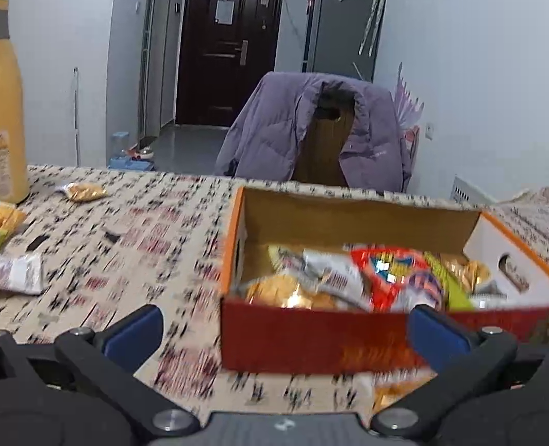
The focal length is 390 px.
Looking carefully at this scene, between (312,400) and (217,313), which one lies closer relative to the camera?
(312,400)

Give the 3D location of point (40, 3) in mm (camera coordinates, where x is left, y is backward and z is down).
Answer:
(1739, -2110, -1593)

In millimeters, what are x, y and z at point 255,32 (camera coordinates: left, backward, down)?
(250, -4351, -2340)

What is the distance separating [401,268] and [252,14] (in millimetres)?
4693

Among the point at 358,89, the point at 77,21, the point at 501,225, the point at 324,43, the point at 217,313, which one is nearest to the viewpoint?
the point at 217,313

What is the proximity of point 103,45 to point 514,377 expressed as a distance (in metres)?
2.877

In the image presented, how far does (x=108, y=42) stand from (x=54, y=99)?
59.4 cm

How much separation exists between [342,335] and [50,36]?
9.726ft

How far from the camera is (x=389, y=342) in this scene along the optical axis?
267 mm

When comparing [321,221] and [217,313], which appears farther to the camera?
[321,221]

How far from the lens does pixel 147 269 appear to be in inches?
15.59

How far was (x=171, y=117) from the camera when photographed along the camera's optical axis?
461.3cm

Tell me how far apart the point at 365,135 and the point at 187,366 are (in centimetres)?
105.3

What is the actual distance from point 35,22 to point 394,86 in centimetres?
267.2

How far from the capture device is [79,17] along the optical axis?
7.240 feet

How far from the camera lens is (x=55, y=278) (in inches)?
13.89

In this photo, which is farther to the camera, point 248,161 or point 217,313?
point 248,161

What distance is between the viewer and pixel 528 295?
0.354 metres

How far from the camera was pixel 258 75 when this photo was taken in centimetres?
457.1

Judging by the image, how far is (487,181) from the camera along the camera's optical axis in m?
1.344

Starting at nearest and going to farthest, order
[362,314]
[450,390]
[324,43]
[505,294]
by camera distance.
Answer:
[450,390] → [362,314] → [505,294] → [324,43]

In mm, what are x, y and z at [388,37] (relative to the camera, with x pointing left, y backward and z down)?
(-849, -2572, -1389)

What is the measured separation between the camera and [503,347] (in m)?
0.081
